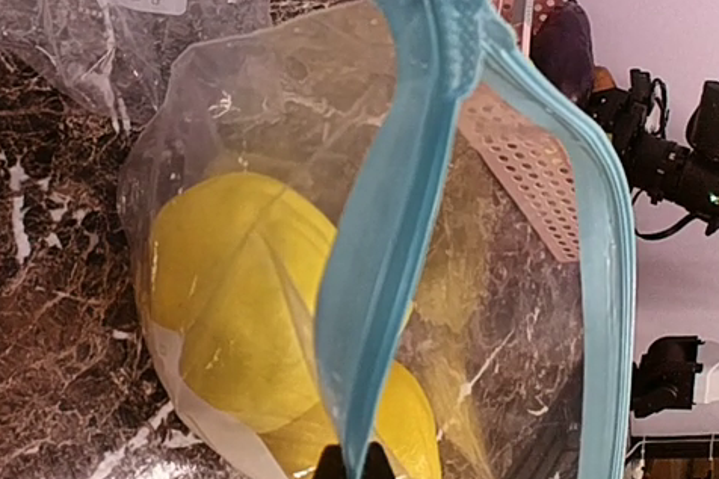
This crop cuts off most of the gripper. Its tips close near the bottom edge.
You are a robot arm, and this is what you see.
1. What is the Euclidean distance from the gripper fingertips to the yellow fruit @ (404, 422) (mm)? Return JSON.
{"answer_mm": 94}
